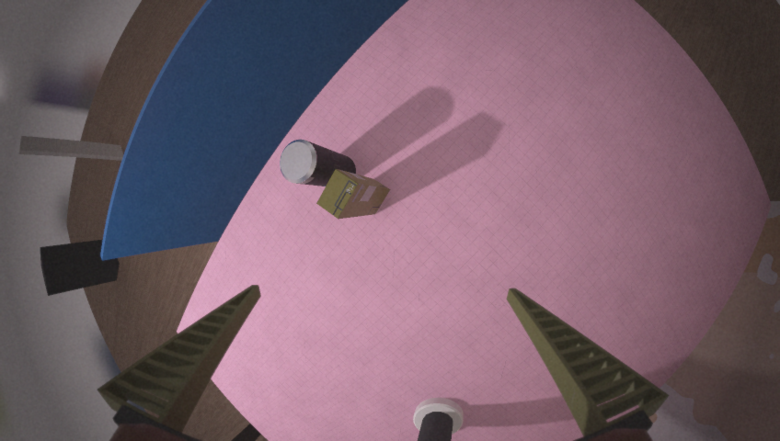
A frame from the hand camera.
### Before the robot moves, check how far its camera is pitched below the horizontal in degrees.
75

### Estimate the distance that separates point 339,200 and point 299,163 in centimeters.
7.0

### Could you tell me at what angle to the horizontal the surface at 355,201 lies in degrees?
90

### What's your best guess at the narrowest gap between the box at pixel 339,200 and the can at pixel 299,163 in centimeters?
2.6

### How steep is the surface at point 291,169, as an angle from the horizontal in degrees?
0

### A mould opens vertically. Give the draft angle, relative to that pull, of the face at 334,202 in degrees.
90

